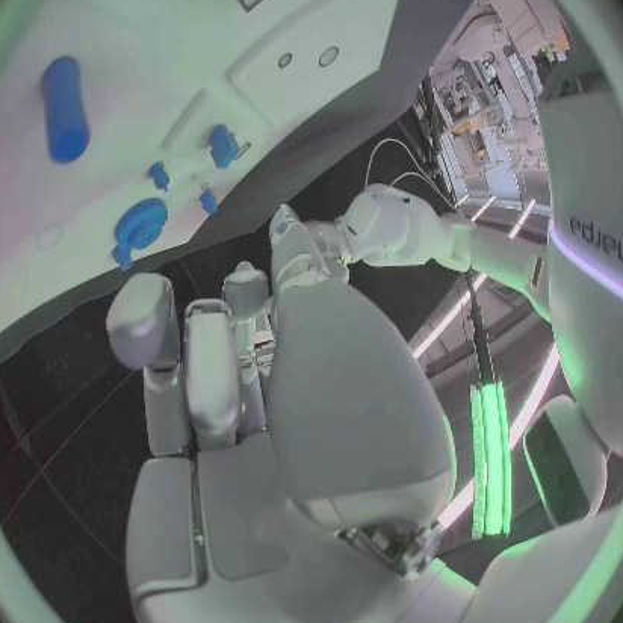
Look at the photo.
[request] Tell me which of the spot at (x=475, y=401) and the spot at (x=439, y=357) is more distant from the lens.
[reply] the spot at (x=439, y=357)
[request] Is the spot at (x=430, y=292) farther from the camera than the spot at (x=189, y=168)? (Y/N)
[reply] Y.
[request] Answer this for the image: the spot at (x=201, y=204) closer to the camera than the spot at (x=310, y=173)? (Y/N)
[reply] Y.
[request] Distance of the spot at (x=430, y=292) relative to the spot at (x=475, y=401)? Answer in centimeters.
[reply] Somewhere around 96cm.
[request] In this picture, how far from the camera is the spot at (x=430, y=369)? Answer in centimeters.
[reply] I'd say 313cm.
